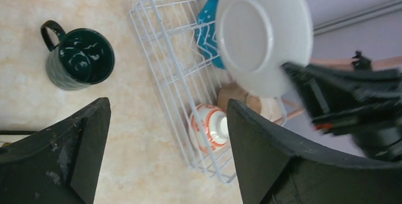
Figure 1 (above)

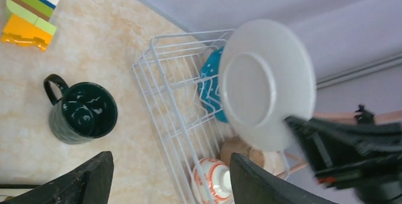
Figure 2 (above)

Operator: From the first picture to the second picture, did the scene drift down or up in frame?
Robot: Down.
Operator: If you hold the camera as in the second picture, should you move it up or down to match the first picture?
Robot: Down.
